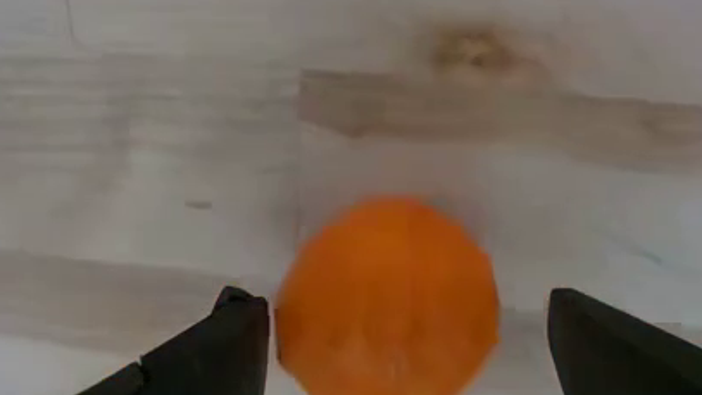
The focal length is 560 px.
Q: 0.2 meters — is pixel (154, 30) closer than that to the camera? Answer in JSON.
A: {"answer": true}
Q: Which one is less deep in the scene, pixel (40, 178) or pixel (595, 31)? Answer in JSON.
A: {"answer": "pixel (595, 31)"}
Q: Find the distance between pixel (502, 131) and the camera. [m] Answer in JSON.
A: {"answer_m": 0.113}
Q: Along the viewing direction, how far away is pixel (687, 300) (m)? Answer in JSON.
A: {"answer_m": 0.123}
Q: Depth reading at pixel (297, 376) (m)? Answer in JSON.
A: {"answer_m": 0.106}
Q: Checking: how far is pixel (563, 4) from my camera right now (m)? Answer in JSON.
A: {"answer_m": 0.102}
